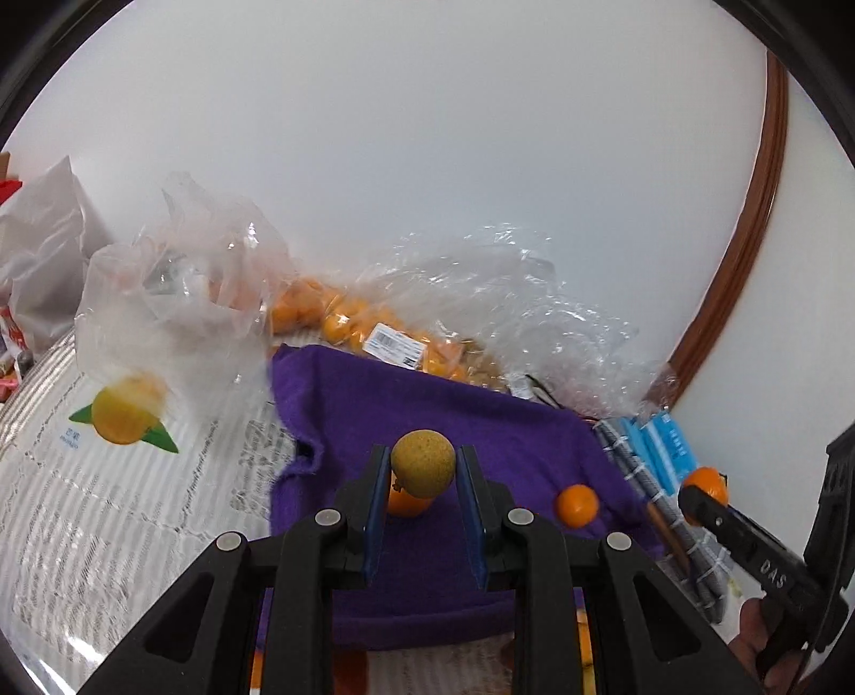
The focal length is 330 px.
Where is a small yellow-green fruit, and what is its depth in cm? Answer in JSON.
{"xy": [422, 454], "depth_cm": 11.5}
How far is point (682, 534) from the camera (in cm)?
25.1
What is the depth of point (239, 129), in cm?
26.3
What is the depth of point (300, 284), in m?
0.340
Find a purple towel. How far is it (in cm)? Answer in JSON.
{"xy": [340, 404], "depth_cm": 25.1}
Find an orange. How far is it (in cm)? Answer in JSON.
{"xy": [577, 505], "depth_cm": 24.5}
